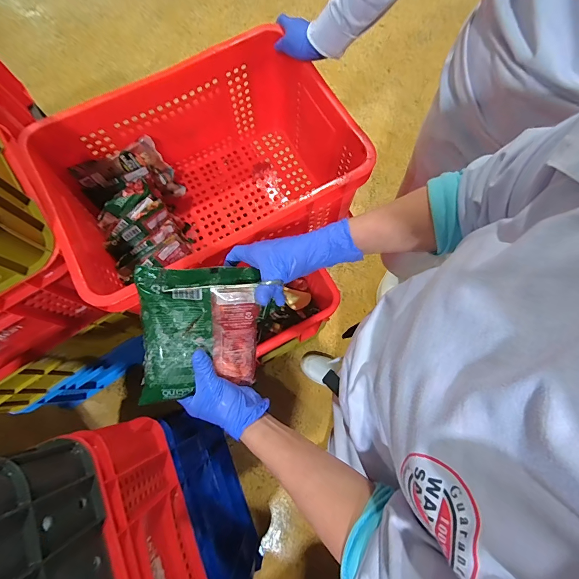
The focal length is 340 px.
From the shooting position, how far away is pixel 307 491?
13.27 inches

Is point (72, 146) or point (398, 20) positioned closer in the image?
point (72, 146)

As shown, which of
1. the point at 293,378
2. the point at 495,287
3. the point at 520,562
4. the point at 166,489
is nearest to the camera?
the point at 520,562

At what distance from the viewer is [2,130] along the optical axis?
0.598 meters

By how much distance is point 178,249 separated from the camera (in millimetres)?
678

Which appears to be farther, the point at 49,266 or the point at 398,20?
the point at 398,20

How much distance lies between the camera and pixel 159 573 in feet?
1.759

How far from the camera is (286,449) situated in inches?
14.49

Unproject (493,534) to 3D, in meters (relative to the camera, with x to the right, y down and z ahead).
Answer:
(0.104, 0.125, 0.175)

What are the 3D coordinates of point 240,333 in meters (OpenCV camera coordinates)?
(-0.058, 0.052, 0.404)

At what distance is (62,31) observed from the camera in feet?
4.919

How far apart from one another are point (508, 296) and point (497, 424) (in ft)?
0.248

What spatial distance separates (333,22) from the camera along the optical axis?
52.9 centimetres

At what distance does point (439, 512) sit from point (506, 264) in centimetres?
15.7

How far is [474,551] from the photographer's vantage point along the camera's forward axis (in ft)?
0.589

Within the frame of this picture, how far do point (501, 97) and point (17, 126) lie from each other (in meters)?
0.837

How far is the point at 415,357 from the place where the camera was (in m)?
0.262

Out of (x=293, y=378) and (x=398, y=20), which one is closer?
(x=293, y=378)

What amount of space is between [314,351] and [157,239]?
2.451 ft

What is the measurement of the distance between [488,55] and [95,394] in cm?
132.5

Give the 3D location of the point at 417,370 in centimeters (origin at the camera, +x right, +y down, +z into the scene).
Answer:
(9.5, 6.1, 25.6)

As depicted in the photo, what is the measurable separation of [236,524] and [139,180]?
930 mm

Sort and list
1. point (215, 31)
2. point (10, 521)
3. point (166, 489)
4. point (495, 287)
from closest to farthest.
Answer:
point (495, 287)
point (10, 521)
point (166, 489)
point (215, 31)
